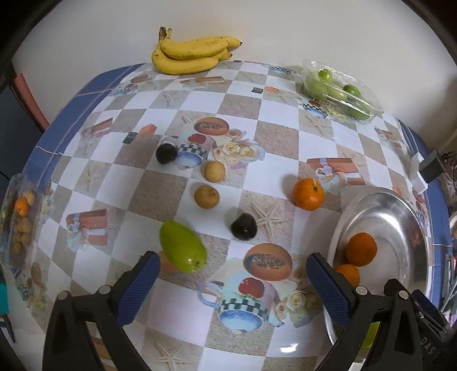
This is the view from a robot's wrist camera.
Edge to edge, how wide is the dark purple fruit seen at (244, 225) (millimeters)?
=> The dark purple fruit seen at (244, 225): about 27 millimeters.
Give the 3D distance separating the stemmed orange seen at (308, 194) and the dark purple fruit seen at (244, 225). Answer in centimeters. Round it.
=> Best guess: 8 centimeters.
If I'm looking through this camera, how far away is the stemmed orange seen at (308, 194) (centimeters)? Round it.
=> 17 centimeters from the camera.
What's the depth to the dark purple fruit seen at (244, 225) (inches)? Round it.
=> Its depth is about 7 inches.
